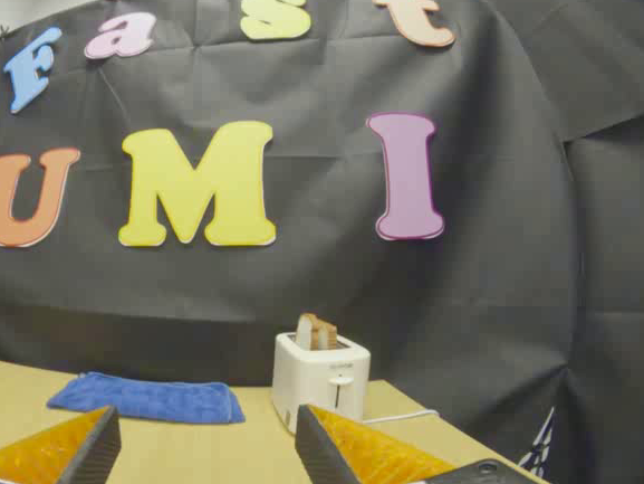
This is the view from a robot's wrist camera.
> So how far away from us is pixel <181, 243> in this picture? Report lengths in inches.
28.0 in
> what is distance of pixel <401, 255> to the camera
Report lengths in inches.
28.8 in
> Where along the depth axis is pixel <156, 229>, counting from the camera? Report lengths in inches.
27.9 in
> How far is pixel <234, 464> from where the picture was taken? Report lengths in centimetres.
39.6 cm
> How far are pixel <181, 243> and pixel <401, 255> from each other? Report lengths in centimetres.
46.3 cm
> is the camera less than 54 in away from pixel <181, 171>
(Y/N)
Y
